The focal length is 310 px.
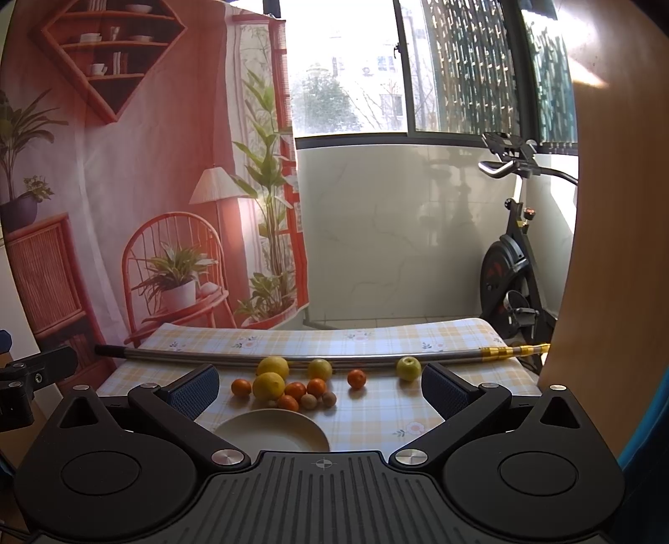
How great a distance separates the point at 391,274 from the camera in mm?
1681

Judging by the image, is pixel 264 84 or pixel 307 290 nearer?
pixel 264 84

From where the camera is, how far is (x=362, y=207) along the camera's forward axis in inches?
61.55

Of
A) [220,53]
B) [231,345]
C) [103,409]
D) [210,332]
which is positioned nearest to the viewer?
[103,409]

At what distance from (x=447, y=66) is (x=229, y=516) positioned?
2.048m

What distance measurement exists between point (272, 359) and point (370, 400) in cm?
19.9

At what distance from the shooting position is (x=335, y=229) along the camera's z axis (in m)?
1.612

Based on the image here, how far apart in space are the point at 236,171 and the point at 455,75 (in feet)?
4.606

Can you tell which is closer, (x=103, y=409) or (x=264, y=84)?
(x=103, y=409)

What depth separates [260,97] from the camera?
1.118 m

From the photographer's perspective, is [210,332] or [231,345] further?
[210,332]

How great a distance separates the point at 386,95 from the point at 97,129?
1.426 meters

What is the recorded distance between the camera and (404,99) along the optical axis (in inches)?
56.51

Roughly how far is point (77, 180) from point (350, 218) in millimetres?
1271

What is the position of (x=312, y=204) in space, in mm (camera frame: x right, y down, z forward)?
(-36, -455, 1575)

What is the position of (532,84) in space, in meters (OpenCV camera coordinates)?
(1.252, -1.226, 1.201)

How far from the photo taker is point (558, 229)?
1.107 metres

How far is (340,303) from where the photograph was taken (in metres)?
1.756

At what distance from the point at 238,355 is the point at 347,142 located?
1.279 m

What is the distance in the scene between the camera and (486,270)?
1.435 m

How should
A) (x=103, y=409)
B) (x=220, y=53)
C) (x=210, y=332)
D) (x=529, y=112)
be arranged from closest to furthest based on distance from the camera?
(x=103, y=409)
(x=210, y=332)
(x=220, y=53)
(x=529, y=112)

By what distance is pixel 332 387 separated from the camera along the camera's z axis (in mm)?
577

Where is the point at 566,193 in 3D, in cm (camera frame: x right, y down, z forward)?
(108.7, -43.9, 100.9)
